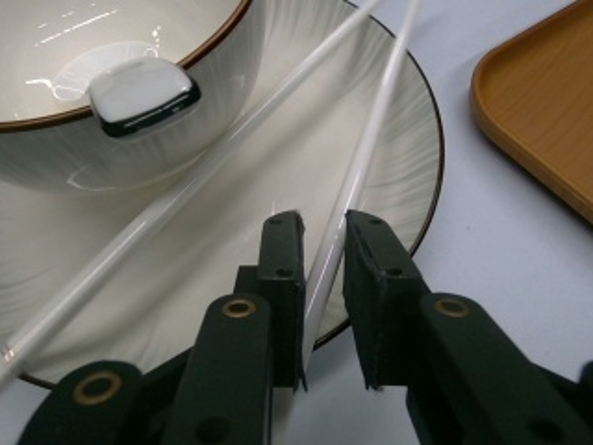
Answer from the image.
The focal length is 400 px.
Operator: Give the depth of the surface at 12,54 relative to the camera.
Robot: That's 0.138 m.
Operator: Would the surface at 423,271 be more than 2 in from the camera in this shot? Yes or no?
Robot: Yes.
